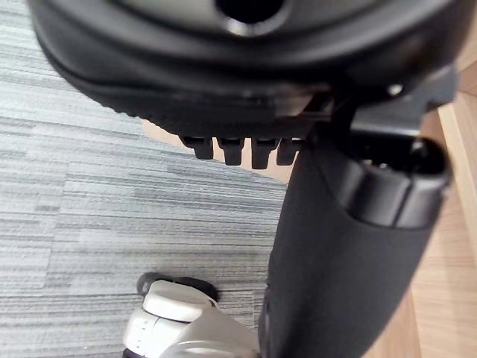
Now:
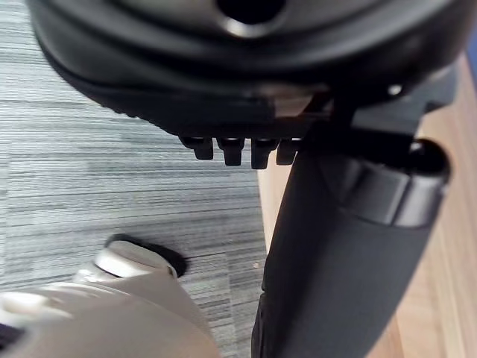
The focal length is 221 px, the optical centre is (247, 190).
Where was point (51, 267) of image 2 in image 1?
[88, 285]
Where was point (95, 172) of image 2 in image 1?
[140, 198]
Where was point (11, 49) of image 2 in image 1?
hidden
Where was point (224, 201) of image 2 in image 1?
[254, 237]
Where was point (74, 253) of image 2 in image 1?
[111, 274]
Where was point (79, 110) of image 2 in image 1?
[132, 140]
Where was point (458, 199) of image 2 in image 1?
out of view
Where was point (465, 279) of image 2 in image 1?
out of view
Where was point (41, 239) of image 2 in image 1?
[83, 257]
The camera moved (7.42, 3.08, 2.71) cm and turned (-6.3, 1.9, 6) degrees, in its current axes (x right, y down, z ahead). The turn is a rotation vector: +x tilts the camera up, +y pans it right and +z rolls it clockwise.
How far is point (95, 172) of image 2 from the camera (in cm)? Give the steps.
Same point in image 1: (140, 198)
Lens distortion: small
With the camera's turn undone = (140, 198) rotated by (6.3, -1.9, -6) degrees = (131, 185)
Shift in x = 131 - 95 = 36 px
Pixels from centre = 131 - 247 = -116 px
Depth = (focal length × move right - pixels from centre × move ahead) / shift = (221 × 7.42 - (-116) × 2.71) / 36 = (1639.82 - (-314.36)) / 36 = 1954.18 / 36 = 54.3 cm
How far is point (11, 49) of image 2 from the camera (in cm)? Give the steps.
Same point in image 1: hidden, so can't triangulate
Depth ≈ 53.1 cm
